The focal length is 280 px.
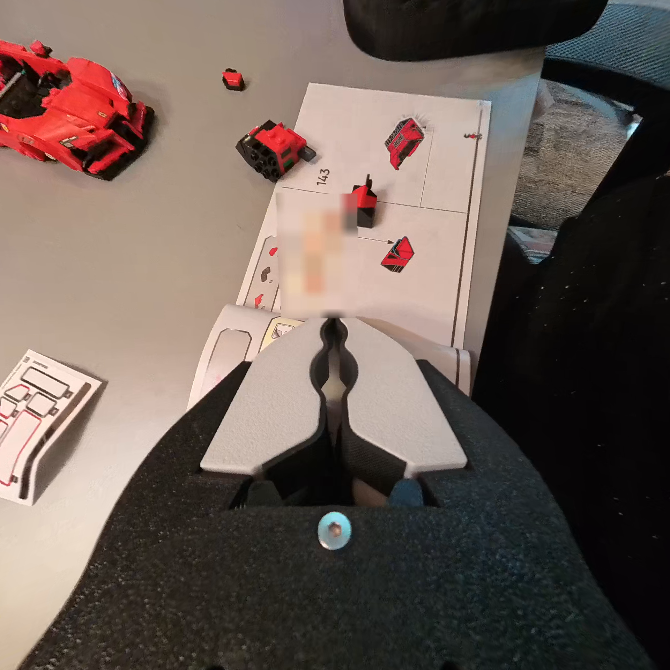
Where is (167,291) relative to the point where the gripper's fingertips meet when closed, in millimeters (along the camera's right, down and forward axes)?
(-97, -17, 20)

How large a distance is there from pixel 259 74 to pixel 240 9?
80 mm

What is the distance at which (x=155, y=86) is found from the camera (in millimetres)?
212

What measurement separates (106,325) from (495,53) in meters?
0.32

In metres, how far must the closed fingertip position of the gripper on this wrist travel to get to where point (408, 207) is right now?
0.09

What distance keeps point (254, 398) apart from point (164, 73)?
27.8 centimetres

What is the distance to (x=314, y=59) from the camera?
0.21m

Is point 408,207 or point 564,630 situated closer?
point 564,630

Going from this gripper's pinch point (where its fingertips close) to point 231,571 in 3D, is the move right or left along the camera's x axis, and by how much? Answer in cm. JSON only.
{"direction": "left", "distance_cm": 1.6}

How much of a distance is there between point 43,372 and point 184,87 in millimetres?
219

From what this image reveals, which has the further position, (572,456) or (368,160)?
(368,160)

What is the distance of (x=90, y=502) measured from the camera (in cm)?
13.4

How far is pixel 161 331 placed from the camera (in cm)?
15.7

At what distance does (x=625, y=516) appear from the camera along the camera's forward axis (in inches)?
4.90

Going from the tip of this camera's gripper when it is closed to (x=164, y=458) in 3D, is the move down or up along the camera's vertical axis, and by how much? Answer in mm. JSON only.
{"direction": "down", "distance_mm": 38}

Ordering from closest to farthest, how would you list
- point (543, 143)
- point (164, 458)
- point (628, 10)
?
point (164, 458) < point (628, 10) < point (543, 143)

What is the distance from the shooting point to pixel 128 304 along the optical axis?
163 millimetres

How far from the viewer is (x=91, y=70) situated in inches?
7.09

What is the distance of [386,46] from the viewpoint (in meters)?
0.20

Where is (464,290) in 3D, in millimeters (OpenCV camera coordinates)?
(70, -24, 152)

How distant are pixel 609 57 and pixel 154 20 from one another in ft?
1.24

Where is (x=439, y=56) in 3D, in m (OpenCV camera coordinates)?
(0.074, -0.199, 0.201)

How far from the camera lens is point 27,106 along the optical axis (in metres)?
0.20

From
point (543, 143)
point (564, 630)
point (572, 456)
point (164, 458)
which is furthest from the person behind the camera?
point (543, 143)

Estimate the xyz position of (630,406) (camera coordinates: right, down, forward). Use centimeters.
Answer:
(14.2, 3.4, 13.5)

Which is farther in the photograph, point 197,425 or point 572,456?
point 572,456
